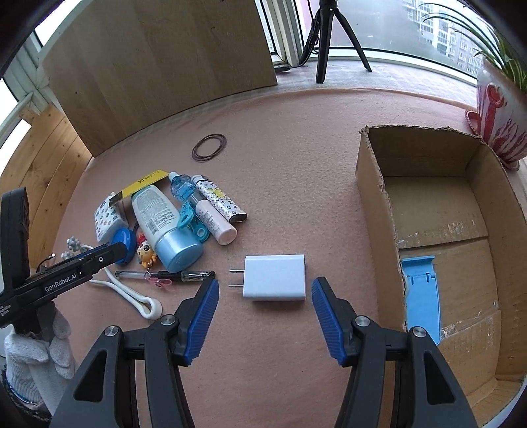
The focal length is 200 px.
| the white charger plug aperture needed | 0.05 meters. |
| distant one of the pink felt-covered table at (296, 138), the white charger plug | The pink felt-covered table. |
| the open cardboard box distance from viewpoint | 0.13 meters. |
